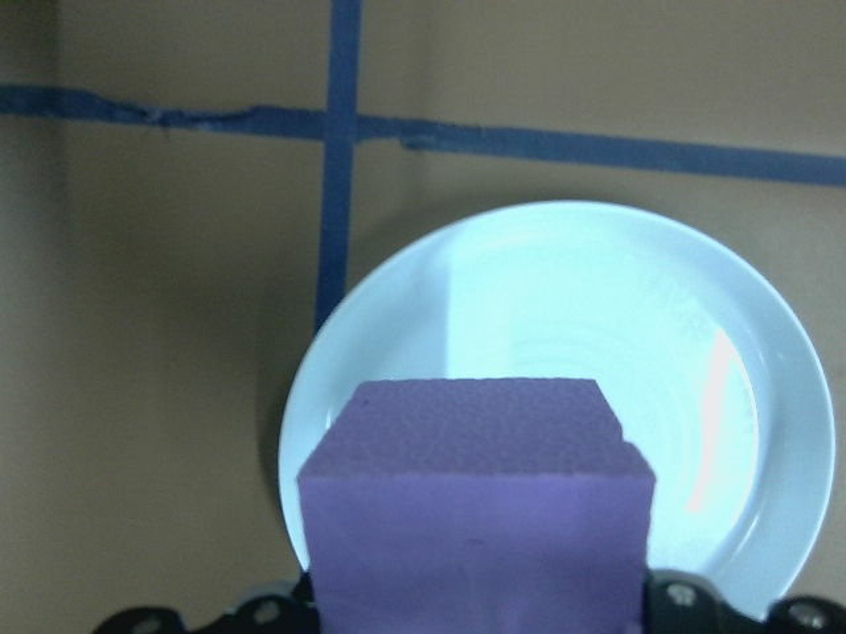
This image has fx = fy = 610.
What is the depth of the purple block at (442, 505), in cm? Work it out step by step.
Real size ~ 6.5 cm
Opposite edges: (300, 505), (651, 505)
Apparent size = 651 - 300 = 351 px
Depth = focal length * real size / apparent size = 610 * 6.5 / 351 = 11.3 cm
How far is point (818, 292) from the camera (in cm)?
21.6
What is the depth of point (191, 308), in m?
0.219
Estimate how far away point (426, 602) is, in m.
0.119
